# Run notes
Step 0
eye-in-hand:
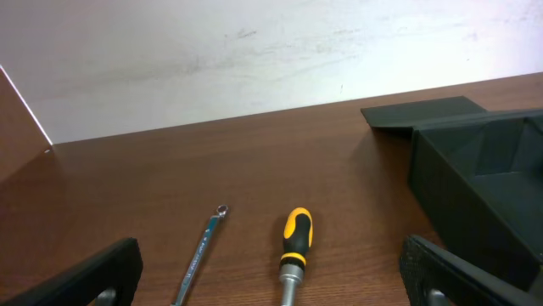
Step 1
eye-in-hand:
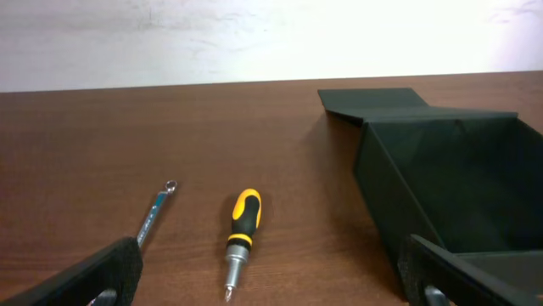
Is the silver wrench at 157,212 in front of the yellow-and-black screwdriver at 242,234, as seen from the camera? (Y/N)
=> N
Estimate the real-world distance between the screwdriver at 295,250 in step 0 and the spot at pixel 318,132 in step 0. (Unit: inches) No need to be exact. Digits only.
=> 11
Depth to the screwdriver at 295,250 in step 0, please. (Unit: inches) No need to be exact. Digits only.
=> 11
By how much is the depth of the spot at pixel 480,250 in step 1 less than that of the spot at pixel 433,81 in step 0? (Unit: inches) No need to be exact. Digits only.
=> 12
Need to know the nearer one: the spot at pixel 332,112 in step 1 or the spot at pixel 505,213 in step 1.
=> spot at pixel 505,213 in step 1
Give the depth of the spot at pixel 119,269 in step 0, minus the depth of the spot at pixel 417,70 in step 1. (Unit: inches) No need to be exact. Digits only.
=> -22
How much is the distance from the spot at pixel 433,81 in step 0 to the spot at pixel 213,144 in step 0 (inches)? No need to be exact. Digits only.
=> 19
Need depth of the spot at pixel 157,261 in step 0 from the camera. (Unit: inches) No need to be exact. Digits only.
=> 12
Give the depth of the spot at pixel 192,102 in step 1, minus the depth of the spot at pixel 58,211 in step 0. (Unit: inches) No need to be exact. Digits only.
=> 4
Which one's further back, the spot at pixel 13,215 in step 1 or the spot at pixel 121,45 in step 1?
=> spot at pixel 121,45 in step 1
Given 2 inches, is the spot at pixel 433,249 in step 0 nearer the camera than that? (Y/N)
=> N
